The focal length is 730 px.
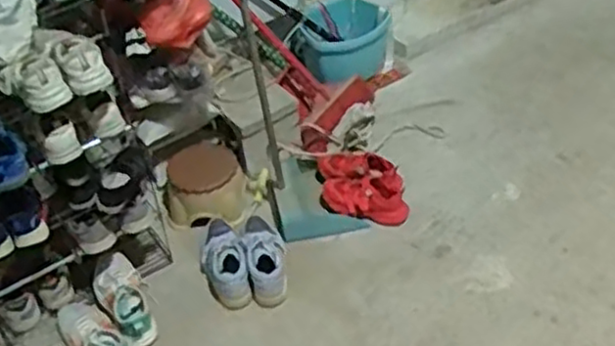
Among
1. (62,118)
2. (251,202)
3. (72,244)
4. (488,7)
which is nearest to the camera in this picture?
(62,118)

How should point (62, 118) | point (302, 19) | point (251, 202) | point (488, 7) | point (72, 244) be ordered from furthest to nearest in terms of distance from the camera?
point (488, 7), point (302, 19), point (251, 202), point (72, 244), point (62, 118)

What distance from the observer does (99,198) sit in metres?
1.700

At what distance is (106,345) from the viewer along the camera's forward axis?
173.8cm

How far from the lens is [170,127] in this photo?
6.695 ft

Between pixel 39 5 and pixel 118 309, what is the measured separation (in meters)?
0.766

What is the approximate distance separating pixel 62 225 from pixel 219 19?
2.508 feet

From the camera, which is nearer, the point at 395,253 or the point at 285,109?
the point at 395,253

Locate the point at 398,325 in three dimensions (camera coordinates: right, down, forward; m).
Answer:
(0.211, 0.357, 1.699)

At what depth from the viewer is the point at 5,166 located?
5.065 ft

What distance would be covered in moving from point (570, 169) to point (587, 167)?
4.7cm

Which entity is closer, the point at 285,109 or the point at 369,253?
the point at 369,253

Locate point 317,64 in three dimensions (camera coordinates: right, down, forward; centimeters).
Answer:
(3.3, -35.1, 233.5)

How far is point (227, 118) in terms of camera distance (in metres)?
2.122

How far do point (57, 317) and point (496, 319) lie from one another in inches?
43.11

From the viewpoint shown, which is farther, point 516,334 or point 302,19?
point 302,19

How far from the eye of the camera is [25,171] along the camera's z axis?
1.591 m

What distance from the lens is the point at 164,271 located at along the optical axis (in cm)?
198.9

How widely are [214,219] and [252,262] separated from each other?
283 millimetres

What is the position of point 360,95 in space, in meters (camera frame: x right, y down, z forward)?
(0.167, -0.244, 2.279)

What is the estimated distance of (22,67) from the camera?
5.081 ft

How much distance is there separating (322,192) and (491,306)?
0.544 metres

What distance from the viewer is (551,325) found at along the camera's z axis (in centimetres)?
166.6
